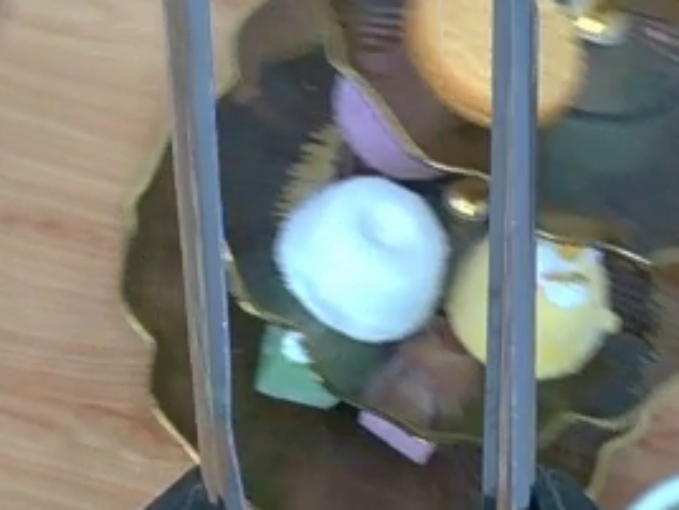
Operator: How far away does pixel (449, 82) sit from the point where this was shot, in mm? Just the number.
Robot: 270
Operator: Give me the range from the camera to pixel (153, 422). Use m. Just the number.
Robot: 0.475
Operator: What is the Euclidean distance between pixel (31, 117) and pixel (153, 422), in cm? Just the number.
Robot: 15.4
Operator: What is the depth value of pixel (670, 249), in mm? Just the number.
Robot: 262
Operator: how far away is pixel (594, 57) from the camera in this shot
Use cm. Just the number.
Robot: 29.6
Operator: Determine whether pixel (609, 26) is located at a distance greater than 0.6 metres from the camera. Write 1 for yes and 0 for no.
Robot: 0
